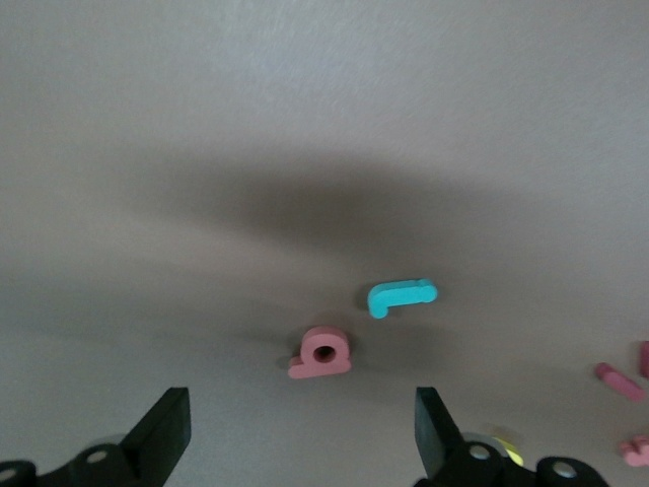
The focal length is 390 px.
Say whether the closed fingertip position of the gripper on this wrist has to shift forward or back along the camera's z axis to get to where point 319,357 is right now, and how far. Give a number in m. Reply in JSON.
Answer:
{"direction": "forward", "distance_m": 0.042}

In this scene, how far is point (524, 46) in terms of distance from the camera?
16.0cm

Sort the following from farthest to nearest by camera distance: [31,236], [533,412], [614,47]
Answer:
[533,412]
[31,236]
[614,47]

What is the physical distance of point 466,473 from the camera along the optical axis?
9.6 cm

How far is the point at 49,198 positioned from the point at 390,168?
0.156 metres

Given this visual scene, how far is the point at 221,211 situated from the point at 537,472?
15.1cm

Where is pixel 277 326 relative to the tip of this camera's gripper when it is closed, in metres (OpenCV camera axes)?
(-0.015, -0.022, 0.037)

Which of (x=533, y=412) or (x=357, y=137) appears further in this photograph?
(x=533, y=412)

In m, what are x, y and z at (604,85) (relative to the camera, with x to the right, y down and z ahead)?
(0.118, -0.069, 0.166)

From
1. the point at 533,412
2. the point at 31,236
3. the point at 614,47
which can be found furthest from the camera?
the point at 533,412

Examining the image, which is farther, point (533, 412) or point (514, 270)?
point (533, 412)

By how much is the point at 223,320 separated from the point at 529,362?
0.165m

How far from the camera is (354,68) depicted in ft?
0.533

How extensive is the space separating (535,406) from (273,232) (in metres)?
0.177

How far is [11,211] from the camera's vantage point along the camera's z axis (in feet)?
0.590

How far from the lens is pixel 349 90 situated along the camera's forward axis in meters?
0.165

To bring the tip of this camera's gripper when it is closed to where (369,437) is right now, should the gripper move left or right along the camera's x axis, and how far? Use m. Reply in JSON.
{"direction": "right", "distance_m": 0.035}

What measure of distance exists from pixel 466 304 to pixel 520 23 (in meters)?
0.127

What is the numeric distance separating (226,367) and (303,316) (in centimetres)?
5.2

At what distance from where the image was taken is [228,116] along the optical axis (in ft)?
0.551

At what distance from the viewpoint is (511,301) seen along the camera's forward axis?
0.199 metres

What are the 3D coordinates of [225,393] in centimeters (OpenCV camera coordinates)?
(-5.6, 8.0, 21.5)

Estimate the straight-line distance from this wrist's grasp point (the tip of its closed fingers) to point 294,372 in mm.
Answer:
42

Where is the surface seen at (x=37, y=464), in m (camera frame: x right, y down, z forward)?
(-0.170, 0.127, 0.229)

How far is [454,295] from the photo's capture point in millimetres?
197

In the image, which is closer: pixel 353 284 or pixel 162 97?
pixel 162 97

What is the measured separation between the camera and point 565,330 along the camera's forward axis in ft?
0.672
